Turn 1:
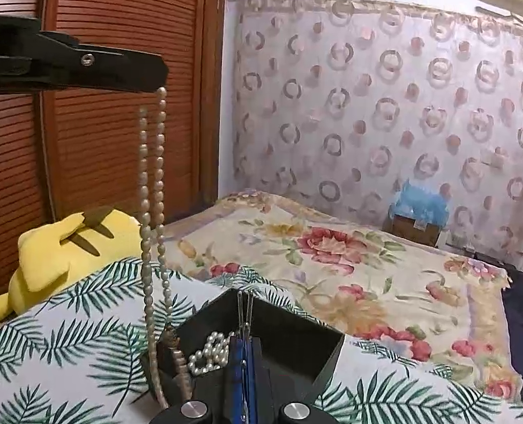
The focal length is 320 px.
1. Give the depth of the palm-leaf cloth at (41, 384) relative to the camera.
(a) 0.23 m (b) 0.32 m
(a) 0.23 m
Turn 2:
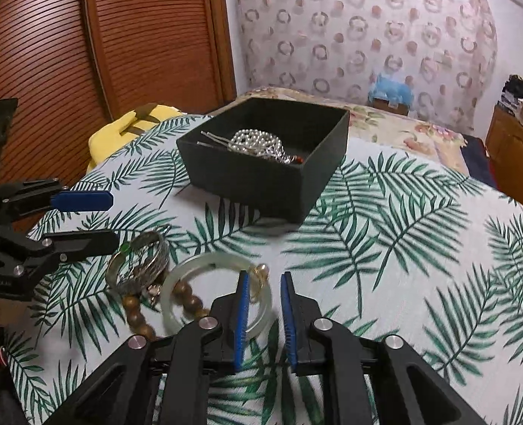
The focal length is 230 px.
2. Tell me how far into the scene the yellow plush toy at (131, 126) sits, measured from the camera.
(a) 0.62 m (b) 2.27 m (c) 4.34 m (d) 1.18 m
(a) 0.62 m
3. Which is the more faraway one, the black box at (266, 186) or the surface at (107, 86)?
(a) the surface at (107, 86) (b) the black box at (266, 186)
(a) the surface at (107, 86)
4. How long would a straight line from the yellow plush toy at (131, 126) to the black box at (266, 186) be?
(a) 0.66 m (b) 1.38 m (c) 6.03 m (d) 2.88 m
(a) 0.66 m
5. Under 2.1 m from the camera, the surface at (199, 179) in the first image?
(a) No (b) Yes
(b) Yes
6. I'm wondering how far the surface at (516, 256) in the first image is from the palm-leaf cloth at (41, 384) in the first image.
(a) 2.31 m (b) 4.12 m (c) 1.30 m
(a) 2.31 m
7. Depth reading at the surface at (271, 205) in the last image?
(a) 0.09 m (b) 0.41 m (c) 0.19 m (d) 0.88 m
(c) 0.19 m
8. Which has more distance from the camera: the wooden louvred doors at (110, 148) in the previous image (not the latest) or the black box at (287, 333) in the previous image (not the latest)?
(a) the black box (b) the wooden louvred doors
(b) the wooden louvred doors
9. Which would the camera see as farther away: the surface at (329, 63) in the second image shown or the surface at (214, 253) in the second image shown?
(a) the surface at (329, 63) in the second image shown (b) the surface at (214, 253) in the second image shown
(a) the surface at (329, 63) in the second image shown
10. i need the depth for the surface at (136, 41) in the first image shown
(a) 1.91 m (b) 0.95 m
(b) 0.95 m
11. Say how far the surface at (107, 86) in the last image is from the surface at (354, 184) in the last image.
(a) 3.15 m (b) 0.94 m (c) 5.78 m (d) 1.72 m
(b) 0.94 m
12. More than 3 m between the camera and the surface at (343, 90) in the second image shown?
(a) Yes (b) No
(b) No
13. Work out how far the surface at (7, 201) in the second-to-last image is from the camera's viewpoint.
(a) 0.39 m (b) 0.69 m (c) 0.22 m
(b) 0.69 m
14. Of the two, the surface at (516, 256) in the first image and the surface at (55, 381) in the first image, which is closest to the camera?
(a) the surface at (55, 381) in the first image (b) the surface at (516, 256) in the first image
(a) the surface at (55, 381) in the first image
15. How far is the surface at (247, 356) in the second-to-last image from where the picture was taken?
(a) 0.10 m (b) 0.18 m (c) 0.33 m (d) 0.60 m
(a) 0.10 m
